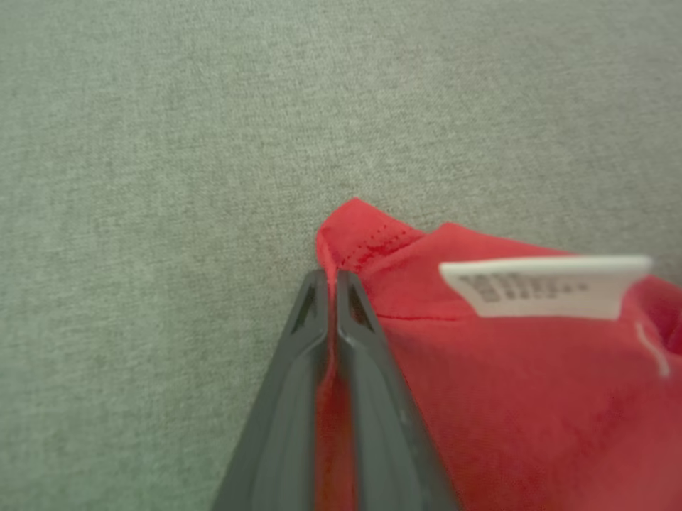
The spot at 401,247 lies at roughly 104 millimeters from the camera.
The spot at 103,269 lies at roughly 90 millimeters from the camera.
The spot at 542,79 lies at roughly 138 millimeters from the camera.
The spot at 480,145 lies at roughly 121 millimeters from the camera.
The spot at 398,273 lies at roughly 102 millimeters from the camera.
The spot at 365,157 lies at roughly 114 millimeters from the camera.
